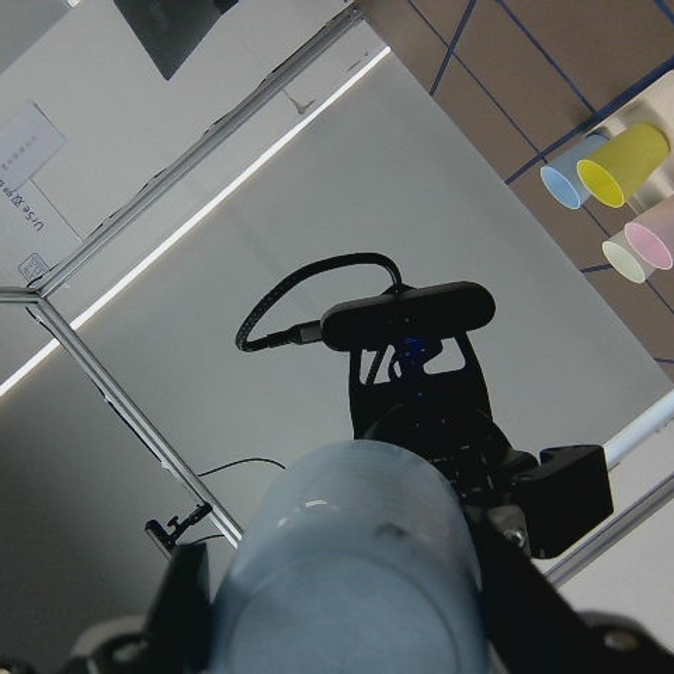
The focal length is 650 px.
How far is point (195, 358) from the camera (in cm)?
253.9
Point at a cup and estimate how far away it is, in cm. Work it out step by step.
Pixel: (621, 164)
Edges: (610, 139), (640, 184)
Apparent size = √((640 − 610)² + (184 − 139)²) = 54 px
True size ≈ 6.6 cm
Distance = focal length × true size / apparent size = 650 × 6.6 / 54 = 79.4 cm
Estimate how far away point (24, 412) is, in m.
2.540
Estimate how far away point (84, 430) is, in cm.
252.1
